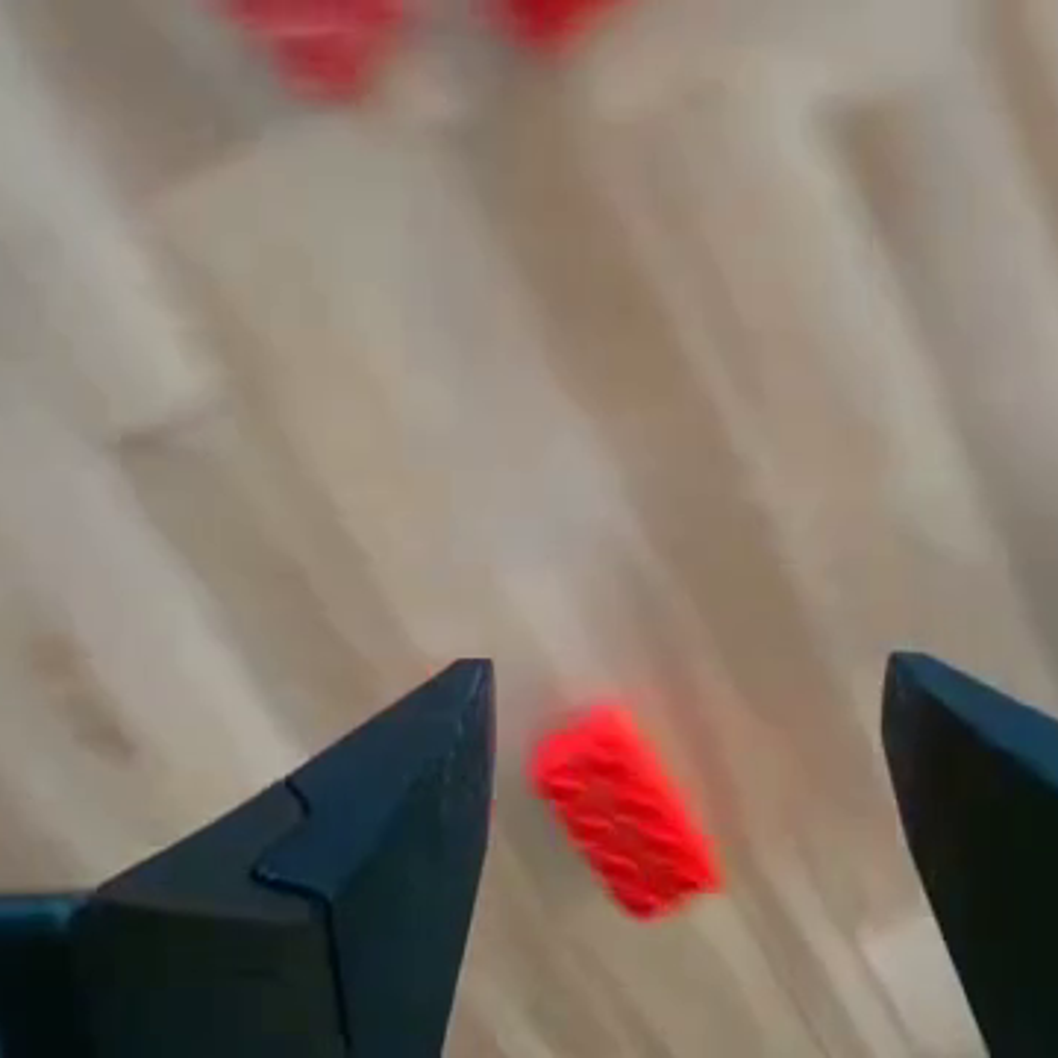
Jaw opening for the red block (inches)? Just about 1.5 inches.
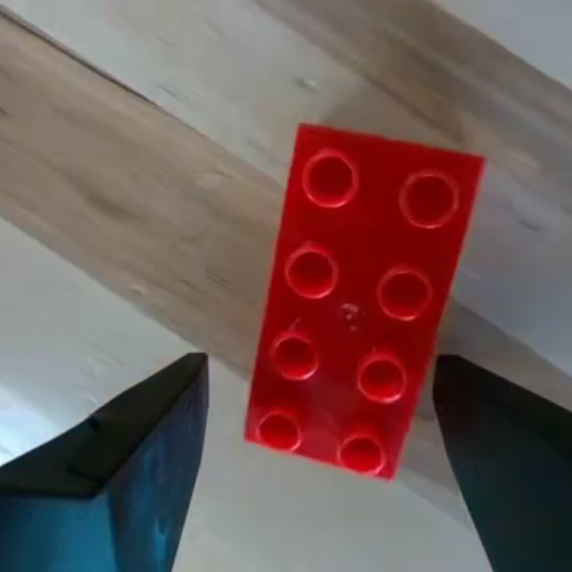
Jaw opening for the oblong red block (inches)? Just about 1.2 inches.
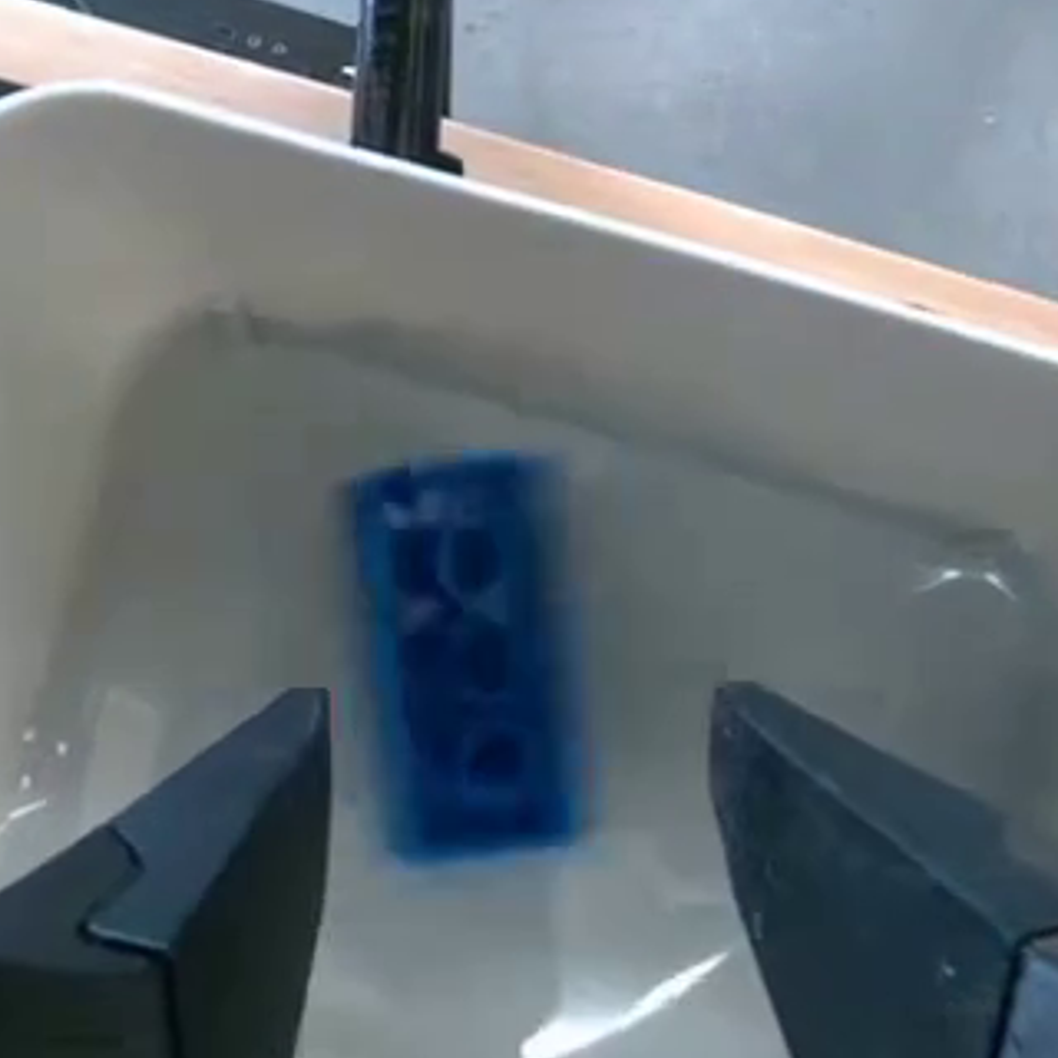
Jaw opening for the oblong blue brick (inches)? Just about 1.5 inches.
